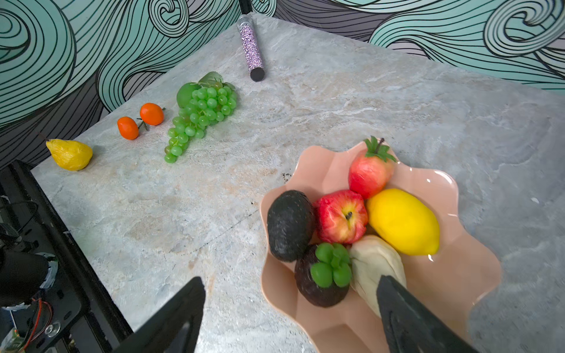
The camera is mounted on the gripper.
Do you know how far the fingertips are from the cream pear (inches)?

5.8 inches

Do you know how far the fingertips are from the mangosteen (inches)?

4.5 inches

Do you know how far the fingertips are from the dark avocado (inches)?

4.5 inches

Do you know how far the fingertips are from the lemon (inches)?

7.1 inches

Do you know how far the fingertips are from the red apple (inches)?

5.7 inches

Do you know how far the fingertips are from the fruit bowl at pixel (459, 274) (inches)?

8.8 inches

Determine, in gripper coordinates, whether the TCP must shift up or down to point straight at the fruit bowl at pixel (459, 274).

down

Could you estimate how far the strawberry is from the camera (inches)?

9.4 inches

